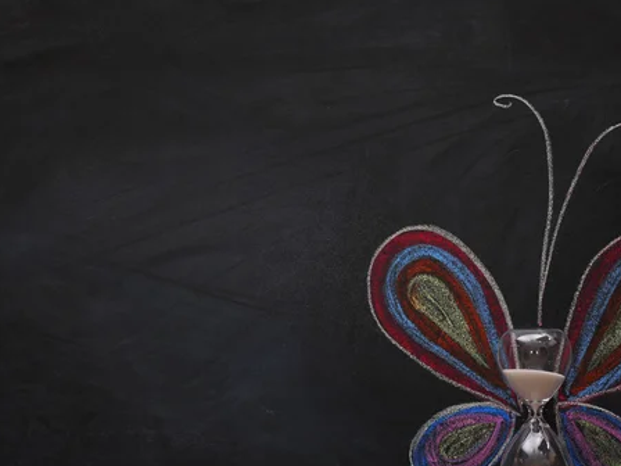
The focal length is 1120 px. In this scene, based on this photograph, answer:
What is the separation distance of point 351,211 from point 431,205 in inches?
7.6

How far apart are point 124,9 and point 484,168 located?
965 mm

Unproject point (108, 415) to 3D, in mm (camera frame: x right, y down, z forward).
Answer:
(-475, 429, 2635)

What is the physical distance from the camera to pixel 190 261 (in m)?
2.68

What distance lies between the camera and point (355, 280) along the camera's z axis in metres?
2.65

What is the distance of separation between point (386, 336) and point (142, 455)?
25.0 inches

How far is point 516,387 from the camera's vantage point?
2.36 m

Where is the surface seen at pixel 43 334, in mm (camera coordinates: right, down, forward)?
(-635, 243, 2672)

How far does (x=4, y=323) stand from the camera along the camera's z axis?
8.79 feet

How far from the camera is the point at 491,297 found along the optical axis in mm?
2626

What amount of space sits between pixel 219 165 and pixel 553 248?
2.70 feet

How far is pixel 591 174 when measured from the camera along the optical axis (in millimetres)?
2652

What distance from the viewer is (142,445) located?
103 inches

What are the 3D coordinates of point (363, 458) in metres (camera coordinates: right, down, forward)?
(0.12, 0.52, 2.59)

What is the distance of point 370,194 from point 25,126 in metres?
0.86

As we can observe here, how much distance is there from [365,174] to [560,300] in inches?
21.7

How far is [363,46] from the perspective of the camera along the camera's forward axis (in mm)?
2726

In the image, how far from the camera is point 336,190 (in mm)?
2684
